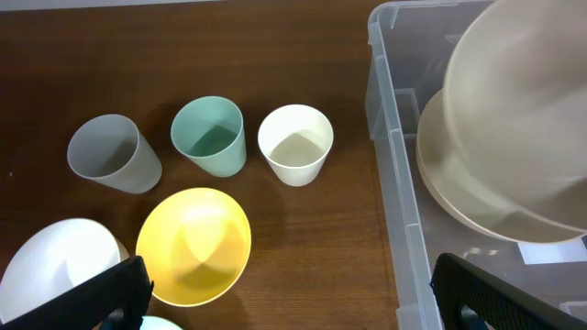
**Would an arrow drawn from the gripper pointing toward the grey plastic cup at pixel (113, 159) aim to the left or right?**
left

**Without any mirroring error, which side of the gripper does the grey plastic cup at pixel (113, 159) show up on in the camera image, right or left?**
left

